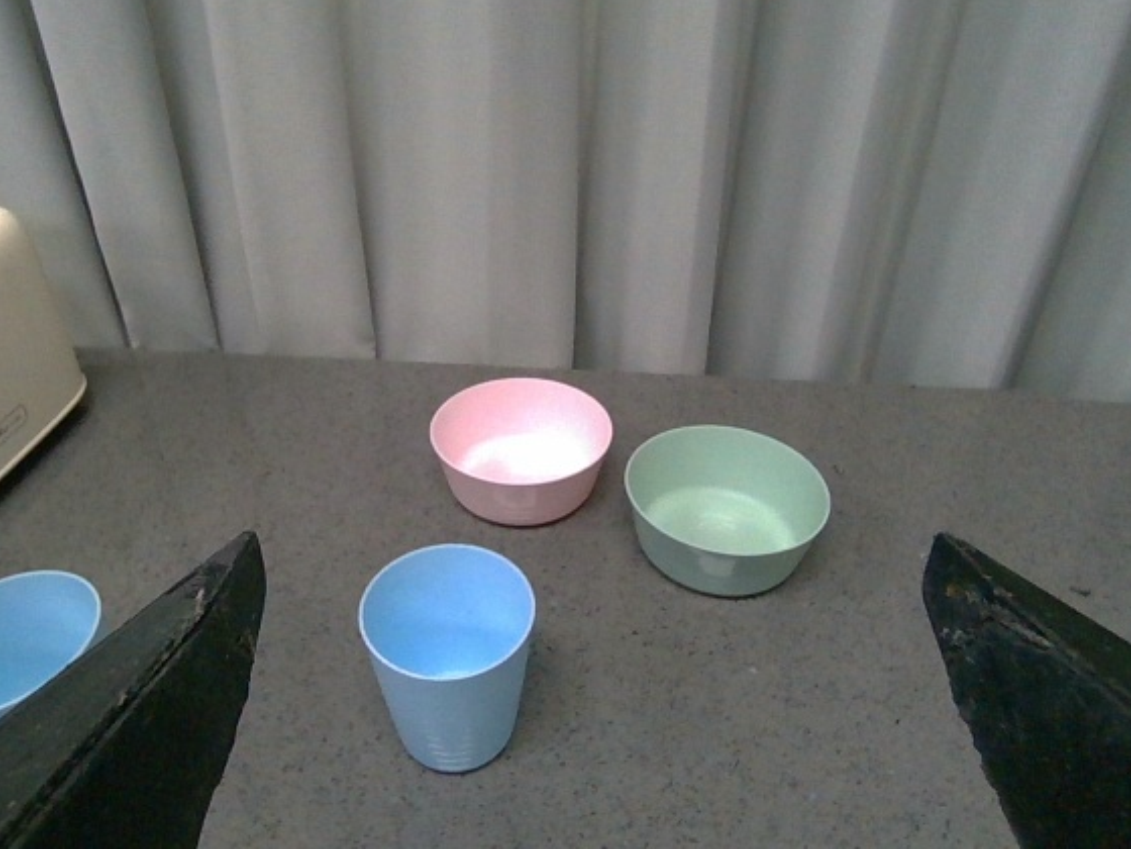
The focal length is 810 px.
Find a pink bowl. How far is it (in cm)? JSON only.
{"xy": [522, 443], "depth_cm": 58.5}
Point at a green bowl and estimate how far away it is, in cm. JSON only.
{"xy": [728, 504], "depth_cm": 52.5}
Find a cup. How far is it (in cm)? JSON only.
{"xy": [445, 615], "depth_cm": 39.9}
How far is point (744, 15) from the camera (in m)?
0.554
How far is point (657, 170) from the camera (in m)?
0.598
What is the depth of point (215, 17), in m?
0.542
